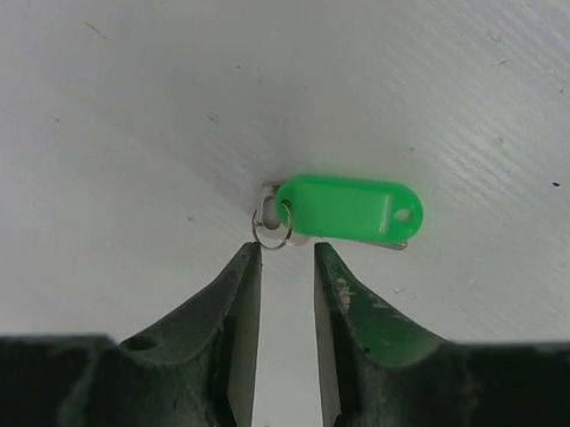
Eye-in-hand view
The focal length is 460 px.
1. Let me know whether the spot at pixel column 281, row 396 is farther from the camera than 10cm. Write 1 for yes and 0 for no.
1
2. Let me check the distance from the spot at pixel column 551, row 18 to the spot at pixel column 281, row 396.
19.1cm
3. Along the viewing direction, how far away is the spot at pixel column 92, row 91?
15.2cm
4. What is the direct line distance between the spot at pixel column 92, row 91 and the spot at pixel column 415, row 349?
13.3cm
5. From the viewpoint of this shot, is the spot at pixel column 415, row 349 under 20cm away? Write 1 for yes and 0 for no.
1
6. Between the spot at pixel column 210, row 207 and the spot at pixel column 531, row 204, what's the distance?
10.7cm
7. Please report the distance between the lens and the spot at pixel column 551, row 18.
11.0cm
